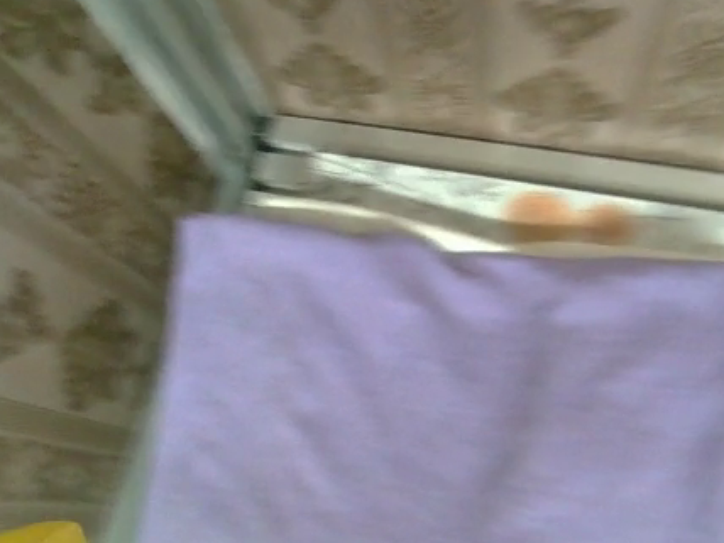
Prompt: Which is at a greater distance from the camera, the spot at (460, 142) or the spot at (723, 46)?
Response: spot at (460, 142)

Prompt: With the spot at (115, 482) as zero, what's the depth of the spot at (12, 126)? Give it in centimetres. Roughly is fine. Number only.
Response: -12

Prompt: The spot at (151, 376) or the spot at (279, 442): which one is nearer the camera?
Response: spot at (279, 442)

